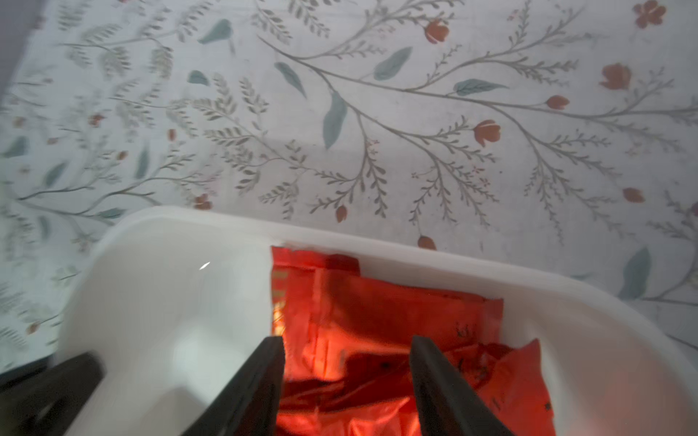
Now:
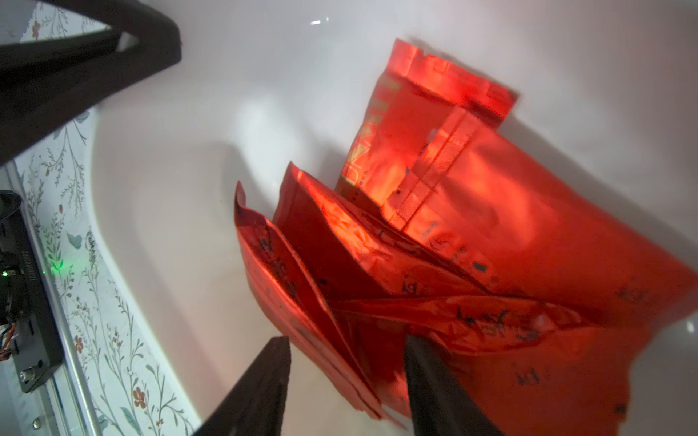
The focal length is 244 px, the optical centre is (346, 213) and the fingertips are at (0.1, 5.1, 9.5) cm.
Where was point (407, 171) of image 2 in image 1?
[309, 323]
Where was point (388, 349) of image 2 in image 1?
out of view
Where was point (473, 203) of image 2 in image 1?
[358, 322]
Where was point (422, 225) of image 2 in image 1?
[335, 356]
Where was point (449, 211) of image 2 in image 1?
[346, 337]
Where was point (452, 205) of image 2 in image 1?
[345, 330]
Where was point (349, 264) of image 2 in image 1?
out of view
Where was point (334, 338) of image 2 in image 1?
out of view
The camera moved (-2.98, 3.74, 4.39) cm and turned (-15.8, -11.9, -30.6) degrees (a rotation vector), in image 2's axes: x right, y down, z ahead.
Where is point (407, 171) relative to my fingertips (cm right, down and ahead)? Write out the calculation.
In image 1: (309, 323)
Lens distortion: small, but non-square pixels can throw off triangulation
Depth by eye: about 10.5 cm
Right of the camera = (x - centre x) * depth / focal length = (407 - 346) * 10.5 / 244 = 2.6 cm
Down from the camera = (y - centre y) * depth / focal length = (171 - 213) * 10.5 / 244 = -1.8 cm
From the fingertips = (right, down, depth) - fingertips = (2.6, -1.8, 10.5) - (0.1, 5.1, 9.5) = (2.5, -6.9, 1.0) cm
If I closed now, would that point be between the fingertips? no
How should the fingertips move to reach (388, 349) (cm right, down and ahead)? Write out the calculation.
In image 1: out of view, so can't triangulate
Depth by eye: about 9.5 cm
Right of the camera: about 1.6 cm
Down from the camera: about 4.9 cm
From the fingertips = (right, down, depth) - fingertips = (1.6, 4.9, 9.5) - (0.1, 5.1, 9.5) = (1.5, -0.2, 0.0) cm
If I closed now, would that point be between the fingertips? yes
